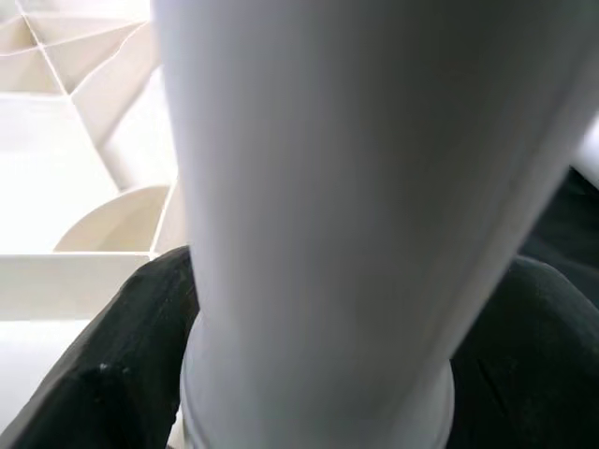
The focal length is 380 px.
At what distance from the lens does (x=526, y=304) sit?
2.41 inches

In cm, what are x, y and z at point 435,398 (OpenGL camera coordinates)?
(2.2, -2.9, -6.1)

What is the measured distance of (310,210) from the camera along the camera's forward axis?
54 mm

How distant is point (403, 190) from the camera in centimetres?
5.0

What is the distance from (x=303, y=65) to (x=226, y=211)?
0.084ft

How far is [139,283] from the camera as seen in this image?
6.6cm

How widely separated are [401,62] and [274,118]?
0.057 feet

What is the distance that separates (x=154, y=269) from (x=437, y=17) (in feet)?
0.195

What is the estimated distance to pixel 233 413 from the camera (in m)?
0.060

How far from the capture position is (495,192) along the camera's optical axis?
2.23 inches

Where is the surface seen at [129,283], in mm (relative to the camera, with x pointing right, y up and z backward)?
(-30, -11, -67)

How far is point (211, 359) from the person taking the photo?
63mm

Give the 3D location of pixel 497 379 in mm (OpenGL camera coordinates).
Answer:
(32, -26, -61)

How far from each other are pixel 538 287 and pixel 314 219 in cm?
4.0

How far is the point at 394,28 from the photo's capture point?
4.3 cm

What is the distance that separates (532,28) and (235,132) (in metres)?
0.041

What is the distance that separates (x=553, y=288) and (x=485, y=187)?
2.2 cm

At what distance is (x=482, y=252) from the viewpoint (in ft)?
0.198
